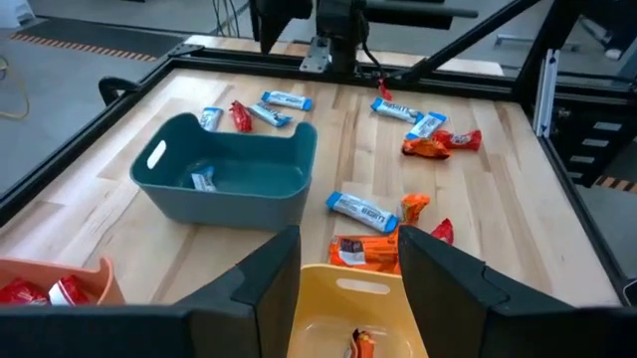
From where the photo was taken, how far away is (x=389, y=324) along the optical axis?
0.31m

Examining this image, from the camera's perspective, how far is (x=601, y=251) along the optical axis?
15.25 inches

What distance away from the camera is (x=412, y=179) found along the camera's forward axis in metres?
0.47

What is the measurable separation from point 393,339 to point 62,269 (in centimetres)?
31.9

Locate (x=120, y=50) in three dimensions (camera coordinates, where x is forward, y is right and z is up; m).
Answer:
(2.675, -1.679, 1.105)

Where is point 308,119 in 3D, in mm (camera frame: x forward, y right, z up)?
(570, -23, 110)

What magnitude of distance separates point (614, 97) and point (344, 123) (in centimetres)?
53.1

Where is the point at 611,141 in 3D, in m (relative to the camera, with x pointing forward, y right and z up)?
(0.637, 0.580, 0.080)

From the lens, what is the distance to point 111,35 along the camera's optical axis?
2.88 metres

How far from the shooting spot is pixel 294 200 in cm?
34.6

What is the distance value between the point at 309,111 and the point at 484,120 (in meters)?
0.32

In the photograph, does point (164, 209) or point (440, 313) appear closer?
point (440, 313)

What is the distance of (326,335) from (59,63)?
316.9cm

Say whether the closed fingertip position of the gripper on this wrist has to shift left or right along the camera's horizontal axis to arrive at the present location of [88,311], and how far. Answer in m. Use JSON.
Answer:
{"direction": "left", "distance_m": 0.036}

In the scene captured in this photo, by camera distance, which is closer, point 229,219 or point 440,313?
point 440,313

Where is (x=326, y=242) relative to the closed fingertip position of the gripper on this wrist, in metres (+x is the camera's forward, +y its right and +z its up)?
(0.281, -0.003, -0.054)

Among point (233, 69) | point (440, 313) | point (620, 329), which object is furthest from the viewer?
point (233, 69)

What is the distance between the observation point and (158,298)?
334 mm

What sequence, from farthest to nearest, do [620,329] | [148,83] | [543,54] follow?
[148,83] → [543,54] → [620,329]

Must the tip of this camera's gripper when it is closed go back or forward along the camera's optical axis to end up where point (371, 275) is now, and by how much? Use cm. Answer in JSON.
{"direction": "forward", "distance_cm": 16.5}

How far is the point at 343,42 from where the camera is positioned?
0.62 meters

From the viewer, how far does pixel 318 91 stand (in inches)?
25.15

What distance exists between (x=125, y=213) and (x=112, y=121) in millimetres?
222

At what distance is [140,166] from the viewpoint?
0.37 meters

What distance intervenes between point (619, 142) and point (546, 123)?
8.55 inches

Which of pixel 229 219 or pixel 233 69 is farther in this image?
pixel 233 69

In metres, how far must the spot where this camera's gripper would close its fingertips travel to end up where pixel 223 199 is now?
0.26
